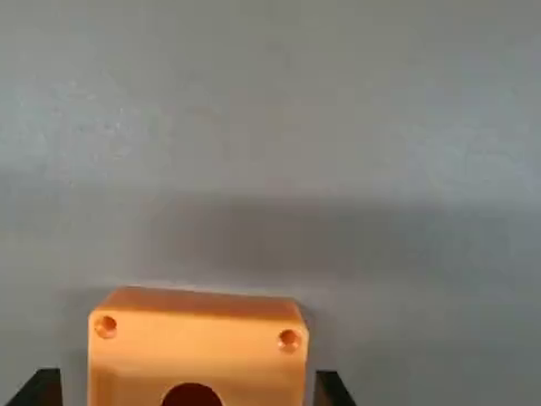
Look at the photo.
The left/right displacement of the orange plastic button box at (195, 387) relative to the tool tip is 2 mm right.
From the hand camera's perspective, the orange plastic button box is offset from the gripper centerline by 4 mm down.
